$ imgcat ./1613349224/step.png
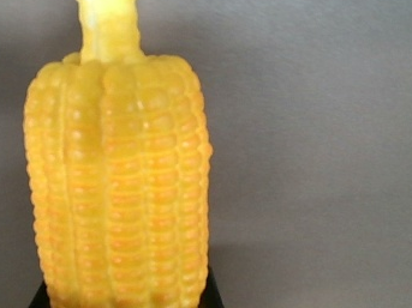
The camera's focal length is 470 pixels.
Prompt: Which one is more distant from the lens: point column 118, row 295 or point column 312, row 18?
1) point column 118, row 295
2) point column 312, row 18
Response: 2)

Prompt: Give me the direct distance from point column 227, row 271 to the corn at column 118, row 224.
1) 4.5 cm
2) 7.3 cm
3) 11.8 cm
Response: 2)

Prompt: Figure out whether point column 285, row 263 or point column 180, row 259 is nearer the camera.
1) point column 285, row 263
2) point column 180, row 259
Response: 2)

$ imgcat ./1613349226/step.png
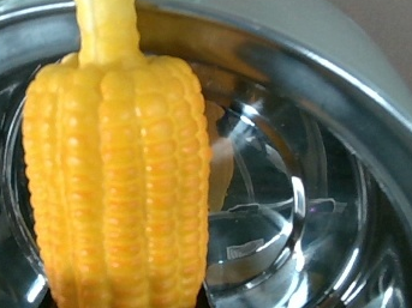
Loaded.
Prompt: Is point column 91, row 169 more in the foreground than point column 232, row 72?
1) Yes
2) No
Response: 1)

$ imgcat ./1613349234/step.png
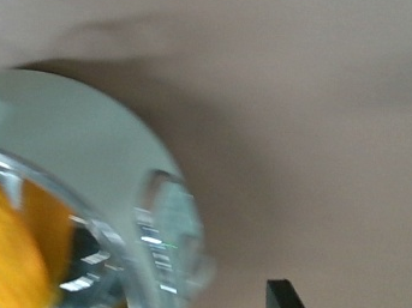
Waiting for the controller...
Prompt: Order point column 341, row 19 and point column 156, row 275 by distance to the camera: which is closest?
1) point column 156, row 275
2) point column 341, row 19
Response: 1)

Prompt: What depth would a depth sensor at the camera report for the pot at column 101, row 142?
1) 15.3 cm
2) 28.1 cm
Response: 2)

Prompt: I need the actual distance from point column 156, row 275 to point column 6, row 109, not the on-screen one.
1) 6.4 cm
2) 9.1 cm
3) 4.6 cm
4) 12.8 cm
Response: 4)

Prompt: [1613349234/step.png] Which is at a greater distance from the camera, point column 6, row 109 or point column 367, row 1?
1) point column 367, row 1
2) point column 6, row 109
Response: 1)

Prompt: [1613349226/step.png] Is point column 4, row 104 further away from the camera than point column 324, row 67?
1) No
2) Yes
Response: 2)

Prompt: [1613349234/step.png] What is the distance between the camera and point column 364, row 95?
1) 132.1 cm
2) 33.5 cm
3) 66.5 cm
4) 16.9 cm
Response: 2)

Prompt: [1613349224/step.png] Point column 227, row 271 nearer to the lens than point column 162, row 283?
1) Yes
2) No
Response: 2)

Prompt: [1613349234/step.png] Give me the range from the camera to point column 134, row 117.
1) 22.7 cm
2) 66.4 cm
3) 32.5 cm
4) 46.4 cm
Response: 3)

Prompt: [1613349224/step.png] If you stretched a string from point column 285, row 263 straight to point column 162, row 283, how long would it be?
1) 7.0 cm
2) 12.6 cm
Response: 1)

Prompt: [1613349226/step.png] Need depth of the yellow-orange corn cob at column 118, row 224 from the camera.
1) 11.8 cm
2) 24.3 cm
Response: 1)

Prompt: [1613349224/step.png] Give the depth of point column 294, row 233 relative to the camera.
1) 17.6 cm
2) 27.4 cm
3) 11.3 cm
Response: 1)

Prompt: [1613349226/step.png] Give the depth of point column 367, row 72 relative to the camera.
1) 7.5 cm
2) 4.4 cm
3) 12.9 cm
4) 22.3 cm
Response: 3)

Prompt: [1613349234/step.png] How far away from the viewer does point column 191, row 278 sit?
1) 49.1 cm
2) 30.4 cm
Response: 2)

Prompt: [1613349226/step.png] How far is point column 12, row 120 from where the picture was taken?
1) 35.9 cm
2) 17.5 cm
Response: 2)

